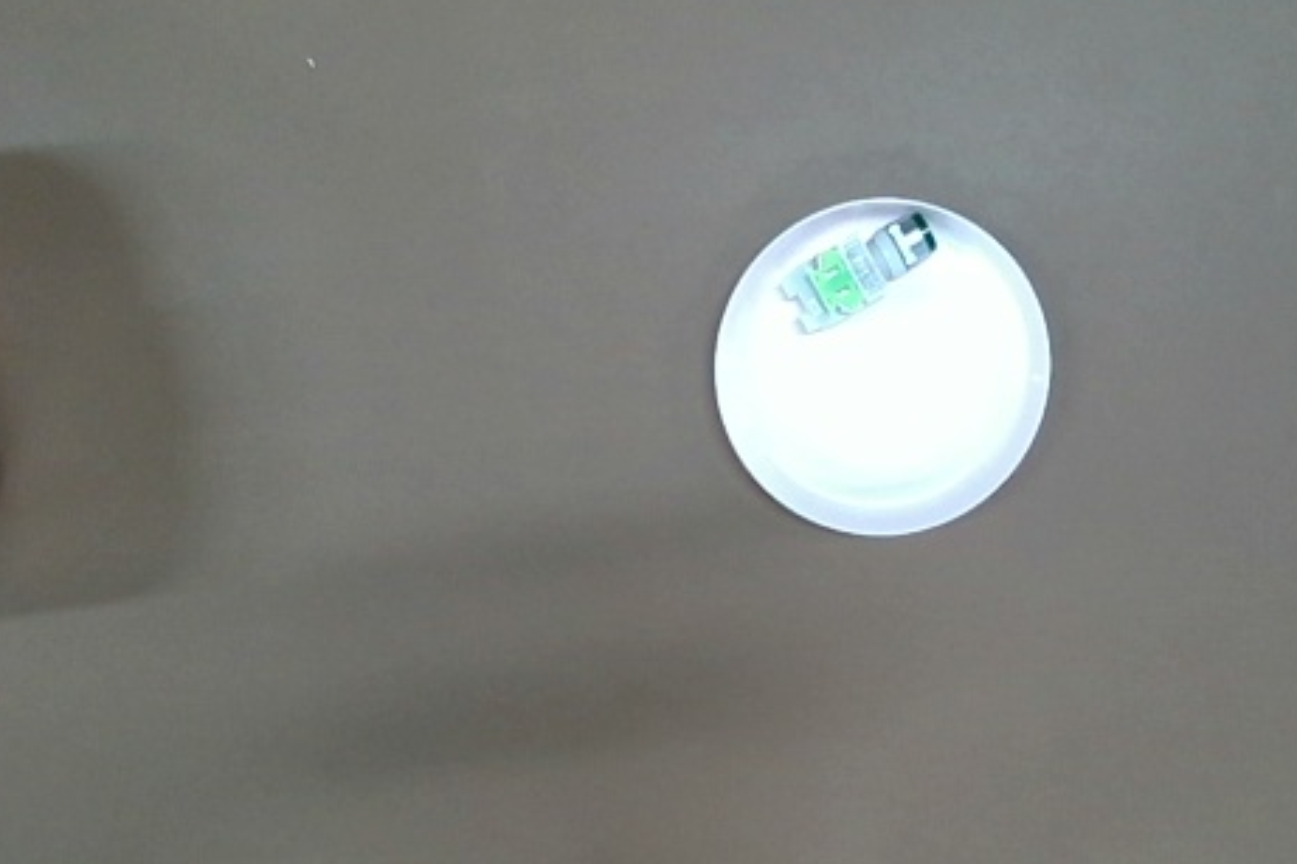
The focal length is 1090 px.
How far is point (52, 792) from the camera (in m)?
0.66
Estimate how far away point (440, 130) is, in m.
0.59
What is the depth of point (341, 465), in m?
0.62
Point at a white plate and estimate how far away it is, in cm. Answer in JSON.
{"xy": [882, 420], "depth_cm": 61.8}
